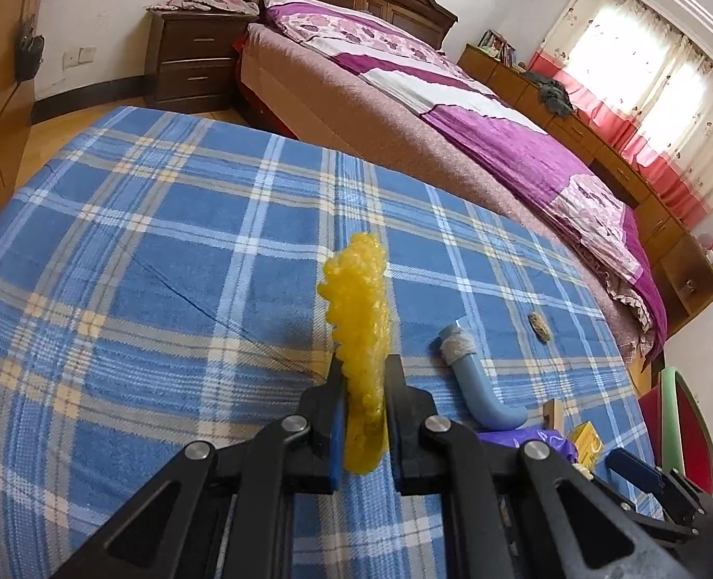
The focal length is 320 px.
How far back from the lens is pixel (246,76)? [mm]
Answer:
I'd estimate 1126 millimeters.
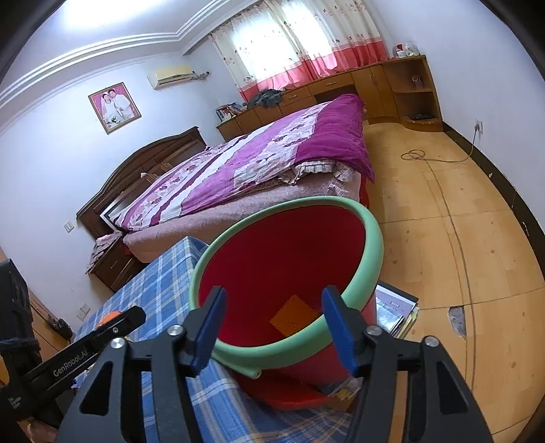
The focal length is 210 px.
How far back from the lens is pixel (114,144)? [mm]
Answer:
I'd estimate 1727 millimeters.
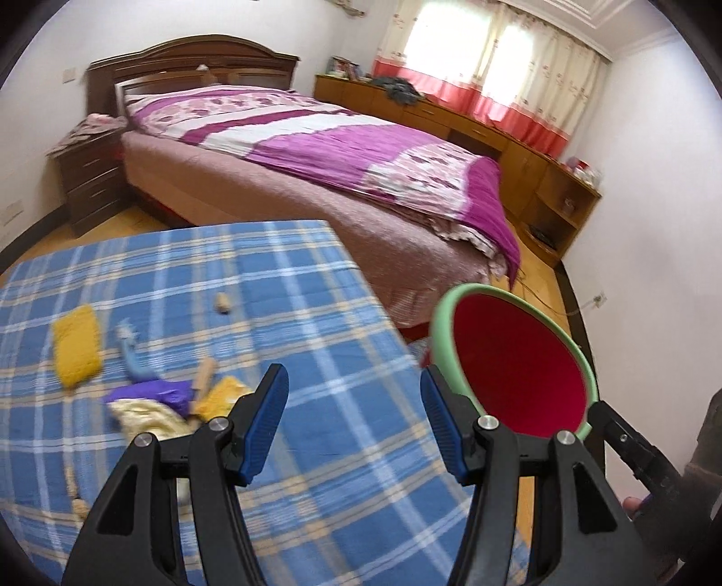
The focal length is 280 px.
How far back from the lens is pixel (485,208)? [mm]
Answer:
I'd estimate 691 millimeters.
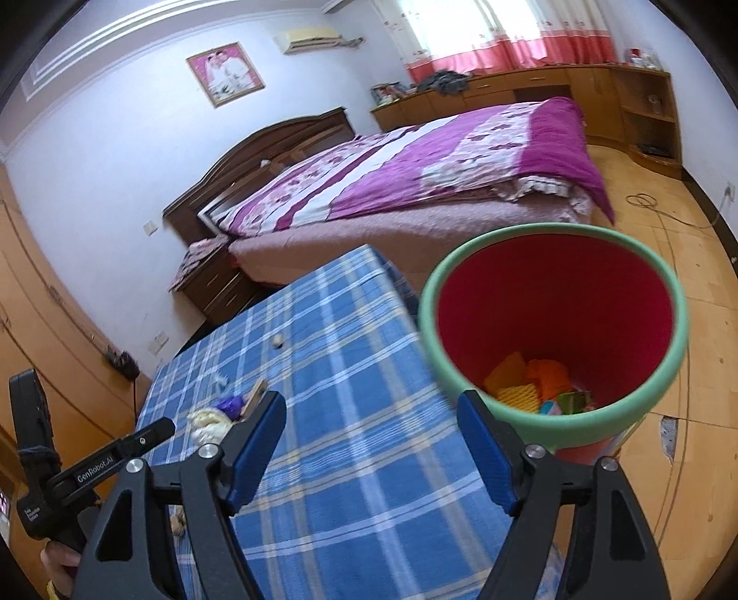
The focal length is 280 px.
How far back from the lens is pixel (554,363)? [mm]
Answer:
I'd estimate 359 millimeters.
